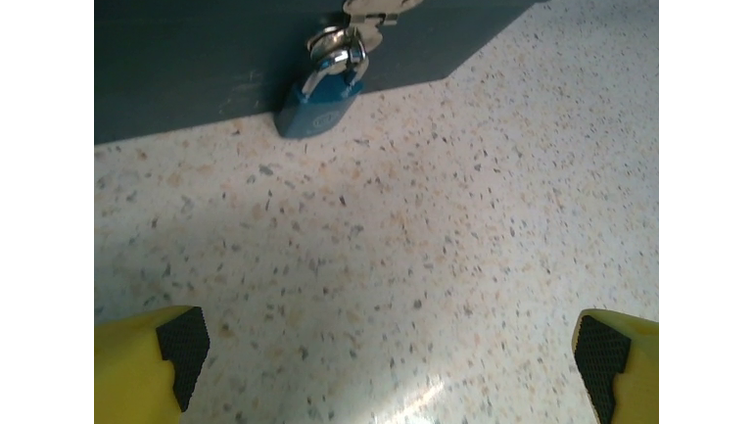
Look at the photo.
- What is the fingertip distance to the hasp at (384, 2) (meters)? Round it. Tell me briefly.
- Distance from the fingertips to the hasp at (384, 2): 0.08 meters.
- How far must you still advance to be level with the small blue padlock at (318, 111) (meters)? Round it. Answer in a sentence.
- Along where the gripper points, the separation between its tips and the small blue padlock at (318, 111) is 0.05 meters.
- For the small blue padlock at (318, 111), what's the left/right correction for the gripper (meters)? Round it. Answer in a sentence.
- To line the gripper up with the small blue padlock at (318, 111), it needs to move 0.02 meters to the left.
